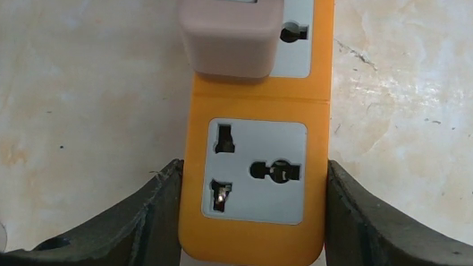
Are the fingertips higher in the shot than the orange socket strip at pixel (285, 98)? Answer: No
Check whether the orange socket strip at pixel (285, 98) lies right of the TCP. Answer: Yes
